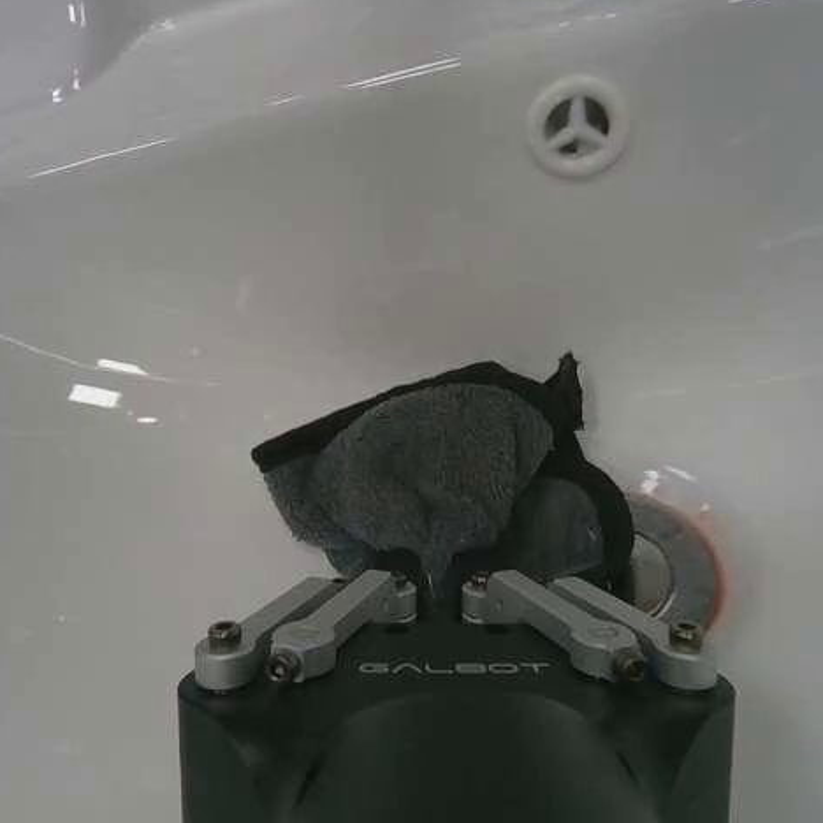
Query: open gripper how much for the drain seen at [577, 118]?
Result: 1.1 inches
